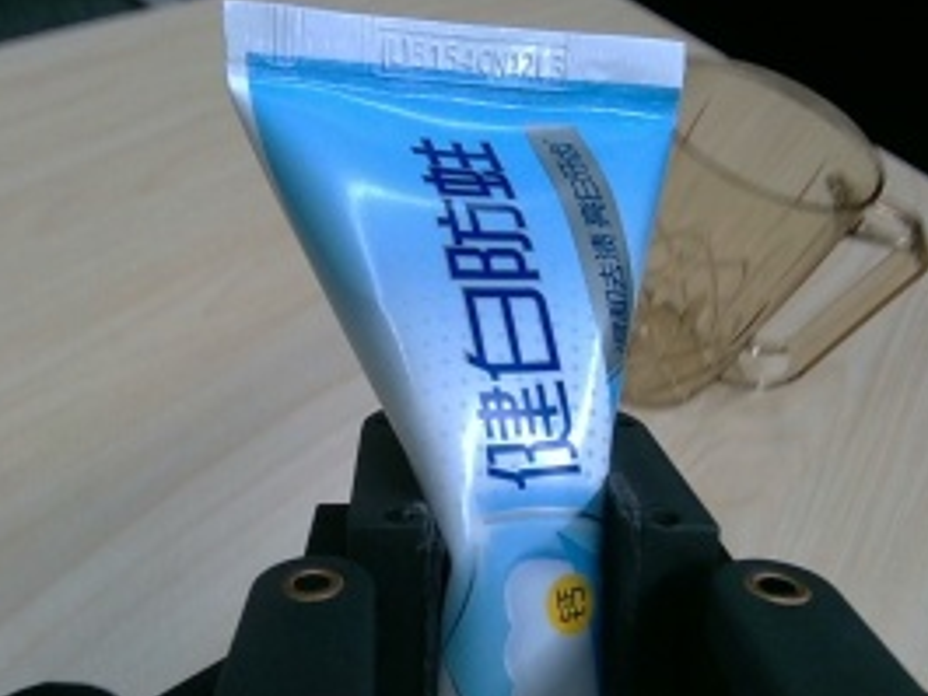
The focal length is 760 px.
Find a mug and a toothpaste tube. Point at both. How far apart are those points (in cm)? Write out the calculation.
Mug: pixel (782, 204), depth ≈ 21.3 cm
Toothpaste tube: pixel (464, 141), depth ≈ 8.8 cm
Offset in the image plane ≈ 9.9 cm
Depth offset = 21.3 - 8.8 = 12.5 cm
Straight-line distance = √(offset in the image plane² + depth offset²) = √(9.9² + 12.5²) = 15.9 cm
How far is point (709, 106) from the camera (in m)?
0.267
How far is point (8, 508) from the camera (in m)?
0.212
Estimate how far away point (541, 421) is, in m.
0.084
